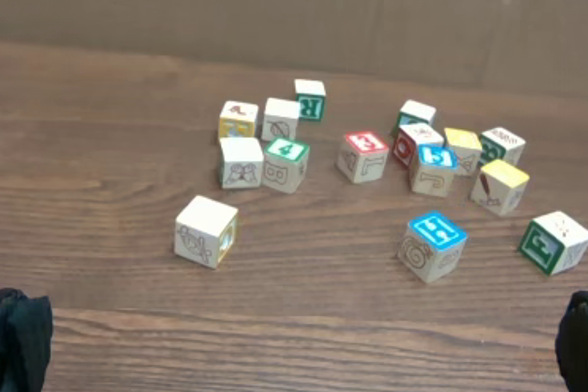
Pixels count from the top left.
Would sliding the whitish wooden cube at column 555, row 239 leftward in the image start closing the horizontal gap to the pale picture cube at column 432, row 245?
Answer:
yes
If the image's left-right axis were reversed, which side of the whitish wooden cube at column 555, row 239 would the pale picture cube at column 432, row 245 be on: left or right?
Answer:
right
